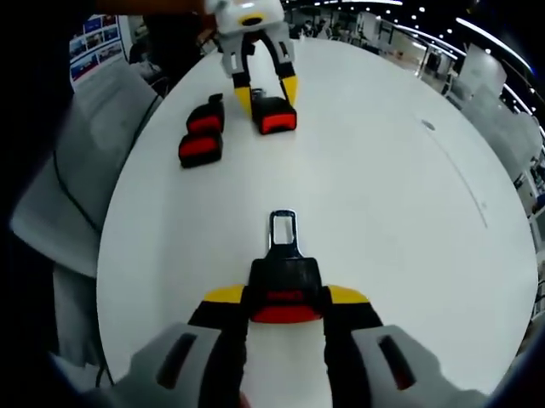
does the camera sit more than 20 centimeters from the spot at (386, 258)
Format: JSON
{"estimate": false}

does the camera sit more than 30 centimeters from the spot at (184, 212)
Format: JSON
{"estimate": false}

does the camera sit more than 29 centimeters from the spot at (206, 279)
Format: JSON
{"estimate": false}

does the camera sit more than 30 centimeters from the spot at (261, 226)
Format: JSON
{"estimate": false}

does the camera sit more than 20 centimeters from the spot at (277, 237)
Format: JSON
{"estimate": false}

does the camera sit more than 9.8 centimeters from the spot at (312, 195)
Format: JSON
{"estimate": true}

